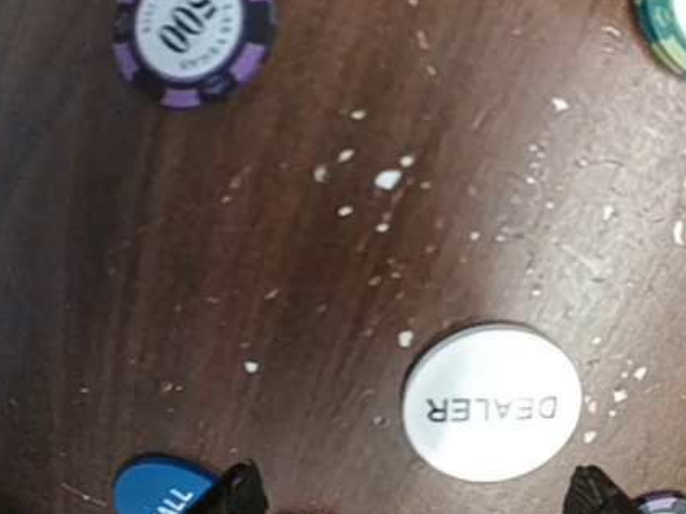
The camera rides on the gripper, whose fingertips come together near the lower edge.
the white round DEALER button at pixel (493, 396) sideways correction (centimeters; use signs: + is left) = -2.1
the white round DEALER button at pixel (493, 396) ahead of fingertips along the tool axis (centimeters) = 4.0
